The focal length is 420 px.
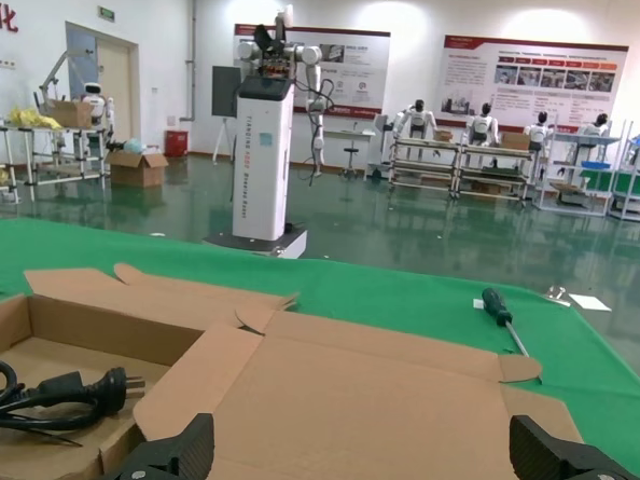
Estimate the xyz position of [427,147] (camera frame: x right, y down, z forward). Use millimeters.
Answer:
(1599, -1379, 6279)

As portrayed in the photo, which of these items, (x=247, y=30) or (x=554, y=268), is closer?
(x=554, y=268)

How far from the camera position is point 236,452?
0.283 meters

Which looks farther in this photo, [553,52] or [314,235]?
[553,52]

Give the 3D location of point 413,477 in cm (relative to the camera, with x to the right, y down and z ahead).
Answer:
(6.2, 15.9, 27.5)

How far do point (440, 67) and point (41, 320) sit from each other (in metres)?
6.821

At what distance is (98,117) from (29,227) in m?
4.873

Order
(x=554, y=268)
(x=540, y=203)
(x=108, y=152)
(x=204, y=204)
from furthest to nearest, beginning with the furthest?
(x=540, y=203) > (x=108, y=152) > (x=204, y=204) > (x=554, y=268)

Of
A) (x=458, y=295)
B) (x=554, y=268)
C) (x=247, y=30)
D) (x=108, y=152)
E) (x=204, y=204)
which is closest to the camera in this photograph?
(x=458, y=295)

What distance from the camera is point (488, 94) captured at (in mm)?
6335

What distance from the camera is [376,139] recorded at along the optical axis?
6.668 m

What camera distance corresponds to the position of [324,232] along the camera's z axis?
3915mm

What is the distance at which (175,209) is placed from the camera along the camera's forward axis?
431.5 cm

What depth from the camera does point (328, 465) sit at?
11.01 inches

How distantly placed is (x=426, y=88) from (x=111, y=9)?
14.987 feet

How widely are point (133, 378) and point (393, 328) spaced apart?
1.115 ft

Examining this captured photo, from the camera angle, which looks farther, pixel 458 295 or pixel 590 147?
pixel 590 147

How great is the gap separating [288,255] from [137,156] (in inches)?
135.72

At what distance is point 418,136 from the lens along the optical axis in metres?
6.399

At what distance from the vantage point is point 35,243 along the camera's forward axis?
31.15 inches

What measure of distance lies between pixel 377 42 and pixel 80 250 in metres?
6.521

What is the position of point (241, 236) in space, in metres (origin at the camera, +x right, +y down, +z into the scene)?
(-0.486, -0.019, 2.652)

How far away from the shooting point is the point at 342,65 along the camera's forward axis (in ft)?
21.593
